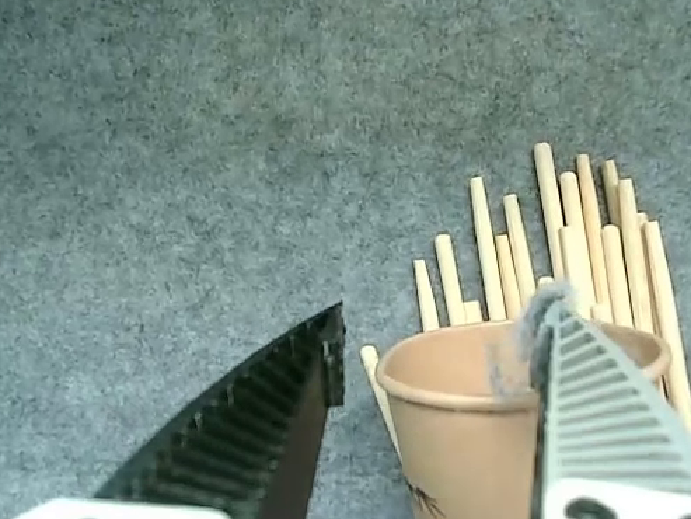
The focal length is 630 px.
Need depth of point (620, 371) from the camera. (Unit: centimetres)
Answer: 11 cm
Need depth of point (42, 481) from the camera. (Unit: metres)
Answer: 0.23 m
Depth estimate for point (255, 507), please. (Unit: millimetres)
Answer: 85 mm
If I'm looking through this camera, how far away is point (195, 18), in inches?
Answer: 9 in
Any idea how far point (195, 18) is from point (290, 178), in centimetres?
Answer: 6 cm
